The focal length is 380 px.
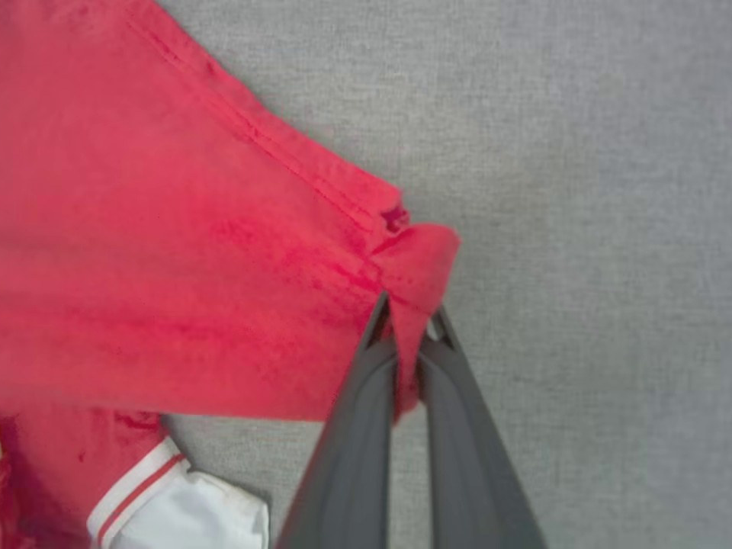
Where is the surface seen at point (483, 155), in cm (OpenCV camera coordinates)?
(5.4, -5.5, 16.7)

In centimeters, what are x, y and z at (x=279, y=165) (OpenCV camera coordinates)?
(-4.0, -5.2, 18.0)

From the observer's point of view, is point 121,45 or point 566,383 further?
point 121,45

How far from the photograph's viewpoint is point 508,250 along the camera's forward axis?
0.537ft

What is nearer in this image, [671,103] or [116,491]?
[671,103]

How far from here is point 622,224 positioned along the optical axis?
0.16m

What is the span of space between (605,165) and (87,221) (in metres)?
0.25

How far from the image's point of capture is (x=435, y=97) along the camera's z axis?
0.17m

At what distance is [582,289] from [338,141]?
5.15 inches

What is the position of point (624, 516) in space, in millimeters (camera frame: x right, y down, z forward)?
(118, 112, 157)

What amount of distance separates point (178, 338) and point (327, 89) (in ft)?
0.46

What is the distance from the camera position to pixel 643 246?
156 mm

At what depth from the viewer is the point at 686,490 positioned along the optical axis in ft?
0.50

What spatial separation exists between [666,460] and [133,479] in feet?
0.81

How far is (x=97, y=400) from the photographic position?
0.19m

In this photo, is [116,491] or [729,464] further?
[116,491]

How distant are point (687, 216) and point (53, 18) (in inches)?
13.21

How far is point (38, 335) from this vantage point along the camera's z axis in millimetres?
198

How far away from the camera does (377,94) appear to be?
17.6 centimetres

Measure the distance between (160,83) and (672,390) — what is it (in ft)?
0.94

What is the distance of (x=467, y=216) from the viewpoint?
6.56 inches
